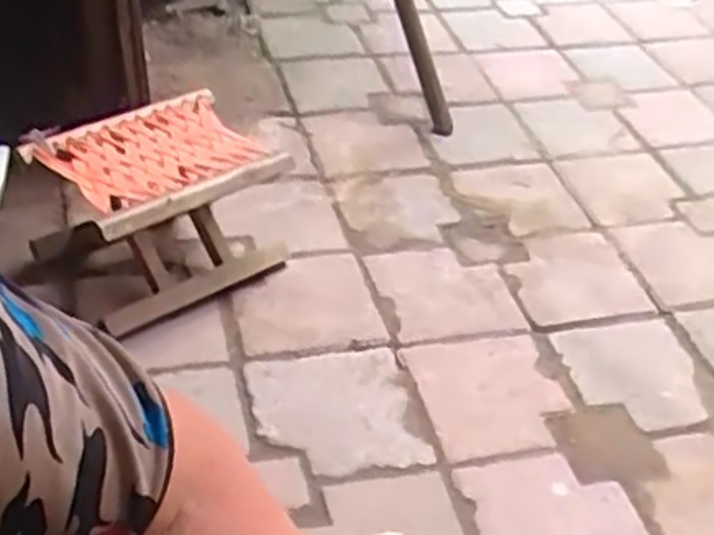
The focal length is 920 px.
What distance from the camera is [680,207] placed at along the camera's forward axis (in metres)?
1.525

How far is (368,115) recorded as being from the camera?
1.691m

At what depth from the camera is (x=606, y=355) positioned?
4.068ft

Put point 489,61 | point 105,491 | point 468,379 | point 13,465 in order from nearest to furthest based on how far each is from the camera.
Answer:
point 13,465
point 105,491
point 468,379
point 489,61

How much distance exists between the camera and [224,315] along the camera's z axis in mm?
1235

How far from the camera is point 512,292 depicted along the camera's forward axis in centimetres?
133.7

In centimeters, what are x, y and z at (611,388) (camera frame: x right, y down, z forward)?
(33.1, 15.7, 118.9)

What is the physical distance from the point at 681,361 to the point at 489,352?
0.268m

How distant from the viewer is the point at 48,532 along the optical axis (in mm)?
273

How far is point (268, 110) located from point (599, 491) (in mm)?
951

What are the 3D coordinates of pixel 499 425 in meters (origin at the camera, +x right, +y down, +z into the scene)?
(0.177, 0.196, 1.131)

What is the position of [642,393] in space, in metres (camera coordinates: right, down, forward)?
(0.373, 0.164, 1.191)

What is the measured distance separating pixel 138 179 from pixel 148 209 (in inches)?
3.09

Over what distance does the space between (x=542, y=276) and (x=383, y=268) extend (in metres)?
0.239

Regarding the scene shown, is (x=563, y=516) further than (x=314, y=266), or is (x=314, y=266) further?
(x=314, y=266)

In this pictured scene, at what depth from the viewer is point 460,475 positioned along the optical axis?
41.78 inches

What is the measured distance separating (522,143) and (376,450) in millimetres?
799

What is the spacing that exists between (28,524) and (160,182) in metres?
0.907

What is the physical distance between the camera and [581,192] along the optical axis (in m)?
1.646

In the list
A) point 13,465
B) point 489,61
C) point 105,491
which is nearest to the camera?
point 13,465

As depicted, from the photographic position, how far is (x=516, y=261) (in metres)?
1.399

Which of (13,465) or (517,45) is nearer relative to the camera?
(13,465)

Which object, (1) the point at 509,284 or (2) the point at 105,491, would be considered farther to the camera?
(1) the point at 509,284
